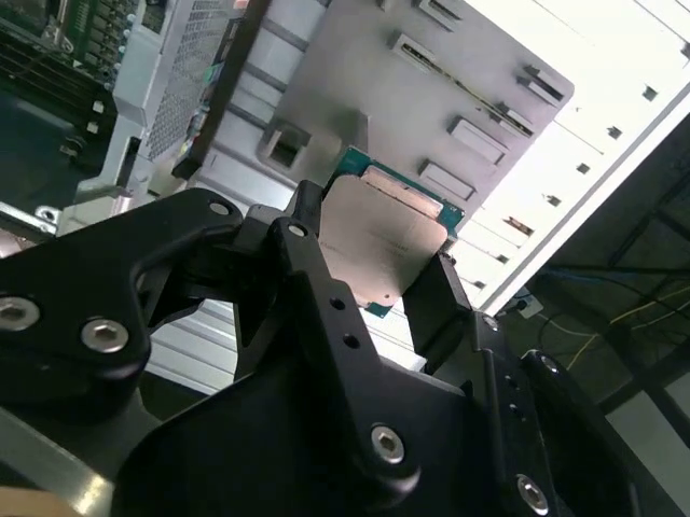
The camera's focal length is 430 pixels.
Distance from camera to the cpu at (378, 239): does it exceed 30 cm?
no
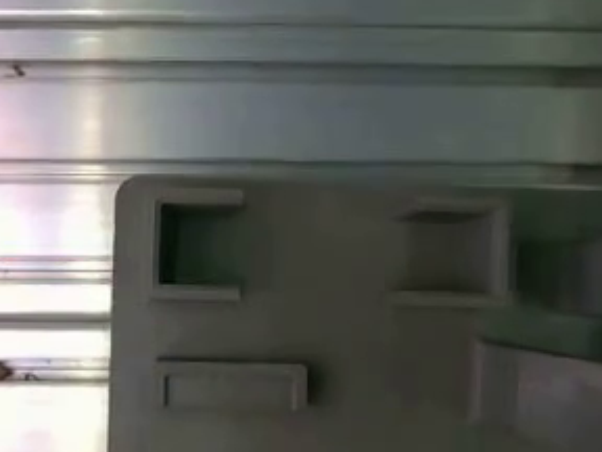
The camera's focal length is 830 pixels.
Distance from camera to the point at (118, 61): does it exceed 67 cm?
no
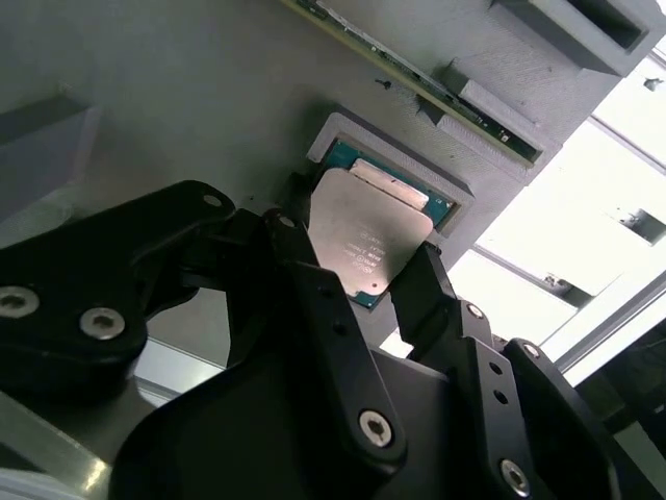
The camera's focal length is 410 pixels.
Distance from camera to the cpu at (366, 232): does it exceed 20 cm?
no
